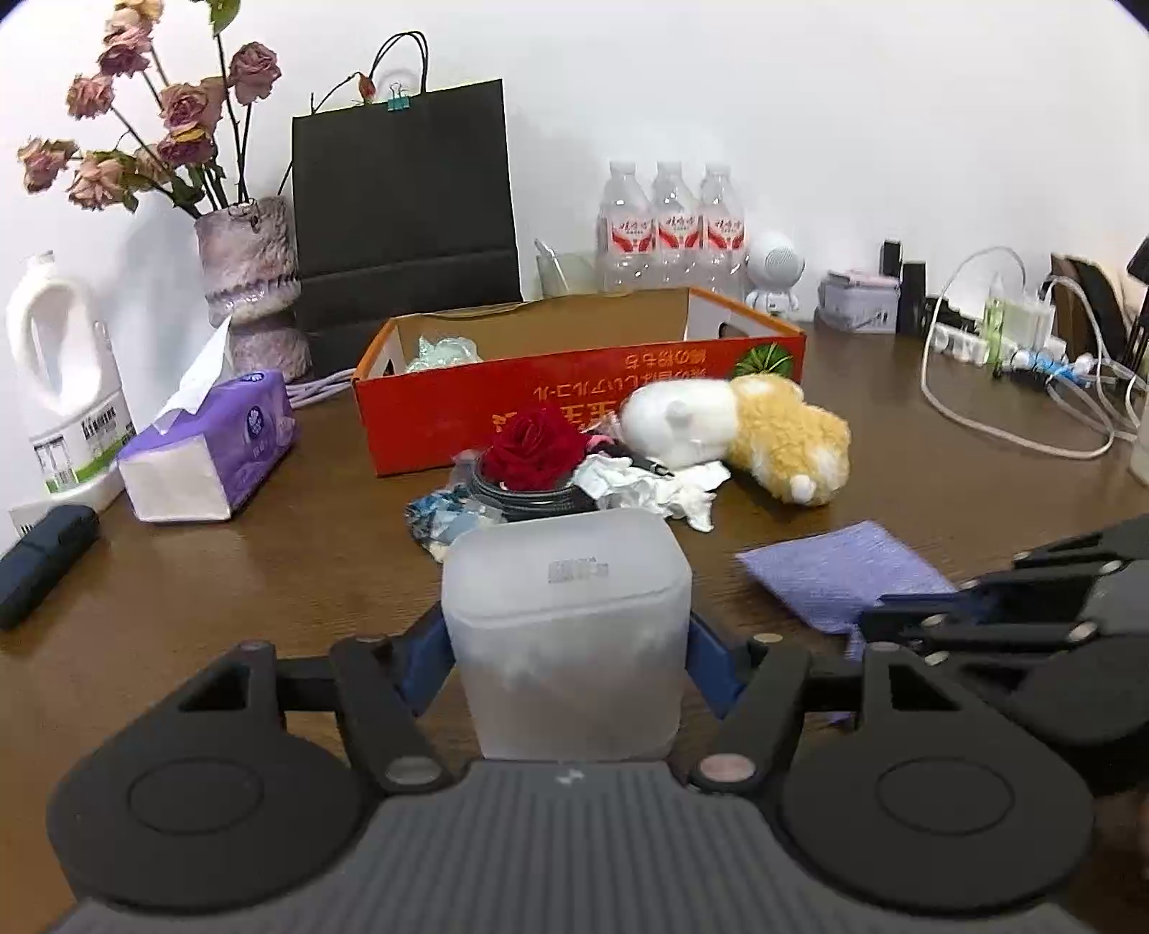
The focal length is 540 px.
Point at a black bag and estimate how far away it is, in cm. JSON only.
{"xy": [403, 215], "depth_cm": 51.2}
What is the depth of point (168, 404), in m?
0.293
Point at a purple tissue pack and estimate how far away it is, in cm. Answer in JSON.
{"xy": [209, 460], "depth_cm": 29.2}
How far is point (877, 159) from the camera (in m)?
0.606
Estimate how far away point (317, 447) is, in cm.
41.0
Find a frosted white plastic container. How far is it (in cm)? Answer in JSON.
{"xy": [566, 625], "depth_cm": 11.4}
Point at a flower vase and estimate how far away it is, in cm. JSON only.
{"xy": [248, 281], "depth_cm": 51.1}
